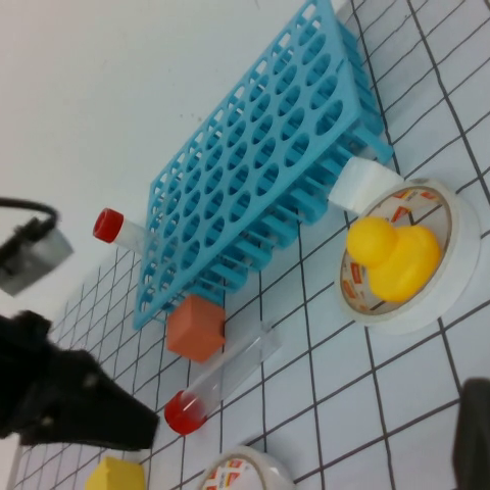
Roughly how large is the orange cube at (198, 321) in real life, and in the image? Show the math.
Actual size ≈ 4.7 cm
Opposite edges: (184, 356), (208, 301)
Size in pixels = √((208 - 184)² + (356 - 301)²) = 60 px
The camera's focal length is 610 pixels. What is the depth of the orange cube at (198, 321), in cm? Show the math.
Distance = focal length · actual size / size in pixels = 610 · 4.7 / 60 = 47.8 cm
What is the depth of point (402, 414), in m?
0.311
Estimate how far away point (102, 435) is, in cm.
35.2
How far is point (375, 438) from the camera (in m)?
0.319
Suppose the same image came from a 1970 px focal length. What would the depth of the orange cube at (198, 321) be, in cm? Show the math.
Distance = focal length · actual size / size in pixels = 1970 · 4.7 / 60 = 154.3 cm
